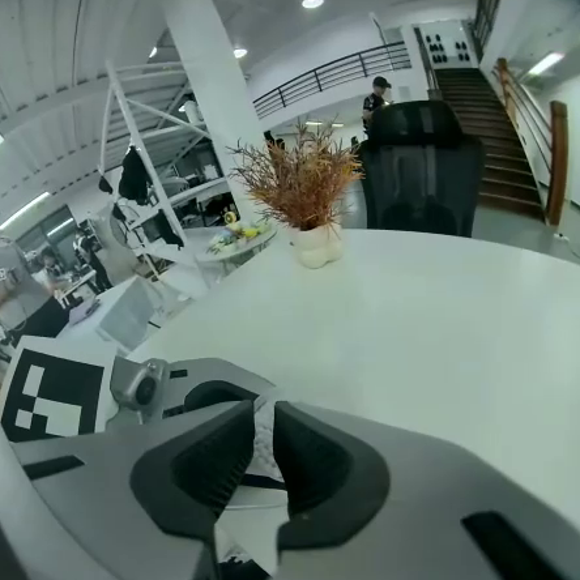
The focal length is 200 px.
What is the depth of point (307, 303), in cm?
31.5
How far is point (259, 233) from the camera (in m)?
1.007
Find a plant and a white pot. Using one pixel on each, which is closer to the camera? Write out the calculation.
Plant: at (299, 184), depth ≈ 27.5 cm
White pot: at (316, 247), depth ≈ 35.5 cm
Compare the depths: 27.5 < 35.5
Closer: plant
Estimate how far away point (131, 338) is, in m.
1.089
